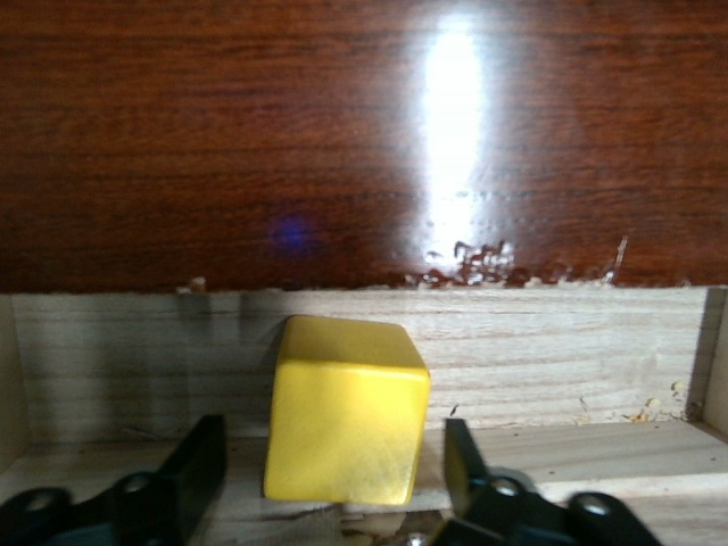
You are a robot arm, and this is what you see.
Q: How far am I from the block at (x=347, y=413), measured at the fingertips?
A: 0.030 m
